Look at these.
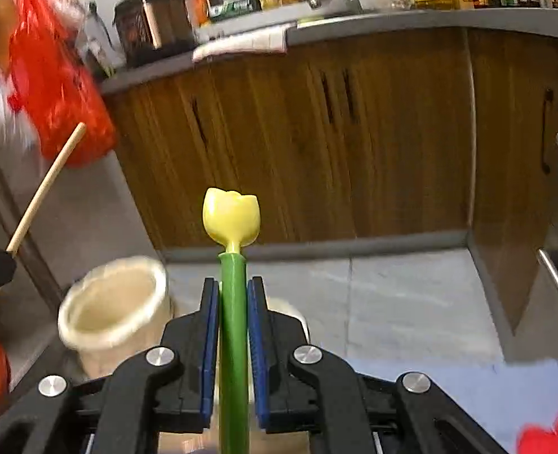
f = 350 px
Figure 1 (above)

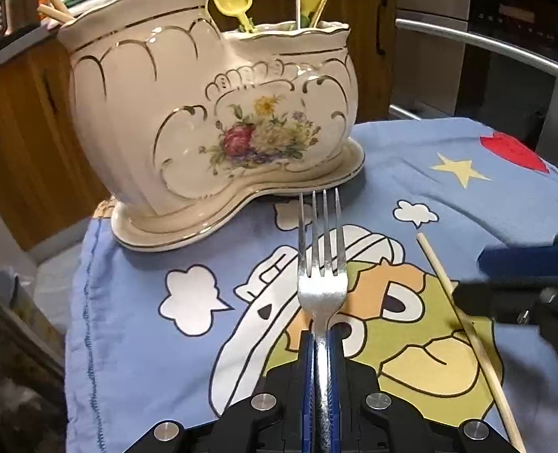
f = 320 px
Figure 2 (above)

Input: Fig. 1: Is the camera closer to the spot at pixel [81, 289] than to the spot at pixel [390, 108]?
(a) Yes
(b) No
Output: (a) Yes
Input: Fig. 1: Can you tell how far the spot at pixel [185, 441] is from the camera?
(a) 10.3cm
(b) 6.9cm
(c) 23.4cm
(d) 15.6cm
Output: (c) 23.4cm
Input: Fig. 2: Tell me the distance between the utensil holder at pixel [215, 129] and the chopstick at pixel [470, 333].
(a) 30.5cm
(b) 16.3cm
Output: (b) 16.3cm
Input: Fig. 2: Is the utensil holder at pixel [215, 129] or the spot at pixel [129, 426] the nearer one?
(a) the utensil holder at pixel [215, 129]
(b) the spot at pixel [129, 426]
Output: (b) the spot at pixel [129, 426]
